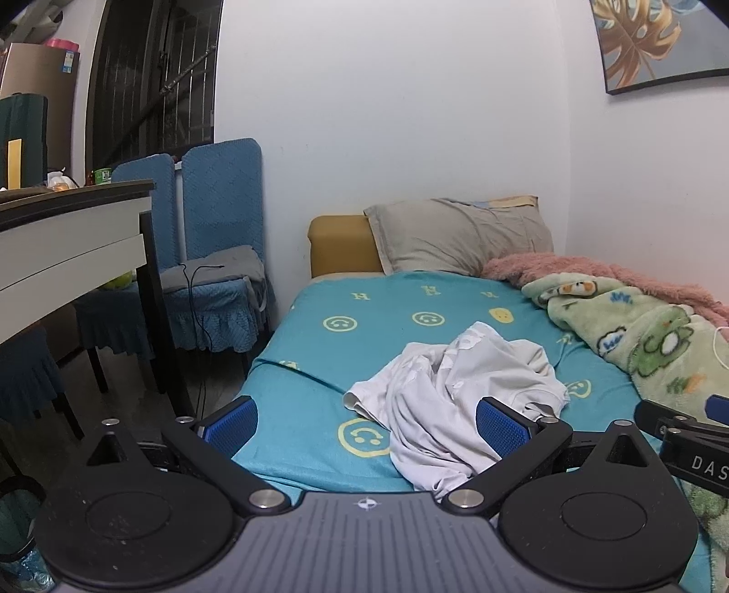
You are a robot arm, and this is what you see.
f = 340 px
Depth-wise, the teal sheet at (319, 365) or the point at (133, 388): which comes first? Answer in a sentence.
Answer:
Looking at the teal sheet at (319, 365) and the point at (133, 388), the camera sits closer to the teal sheet at (319, 365).
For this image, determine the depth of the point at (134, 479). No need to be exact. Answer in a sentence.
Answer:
The image puts the point at (134, 479) at a depth of 55 millimetres.
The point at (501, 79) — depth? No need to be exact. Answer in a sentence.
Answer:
The depth of the point at (501, 79) is 1056 millimetres.
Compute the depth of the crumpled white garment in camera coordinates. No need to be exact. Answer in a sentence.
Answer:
The camera is separated from the crumpled white garment by 438 millimetres.
